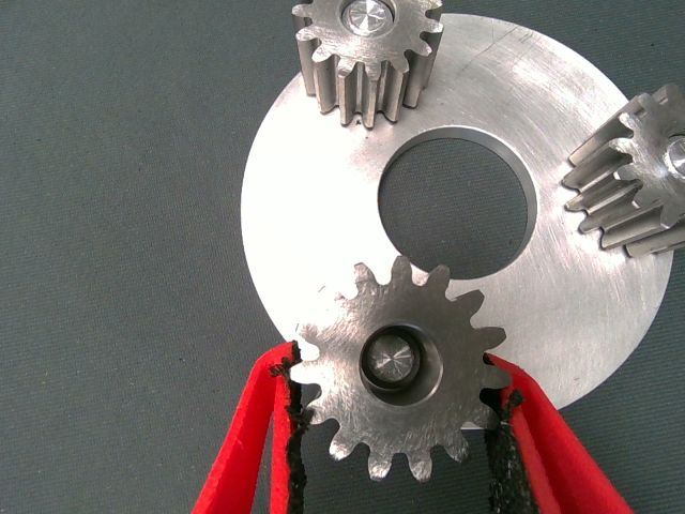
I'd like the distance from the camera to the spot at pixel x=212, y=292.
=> 12.8 cm
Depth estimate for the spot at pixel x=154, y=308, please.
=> 12.7 cm
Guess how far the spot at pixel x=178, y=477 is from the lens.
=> 11.8 cm
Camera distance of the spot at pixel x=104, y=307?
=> 12.7 cm
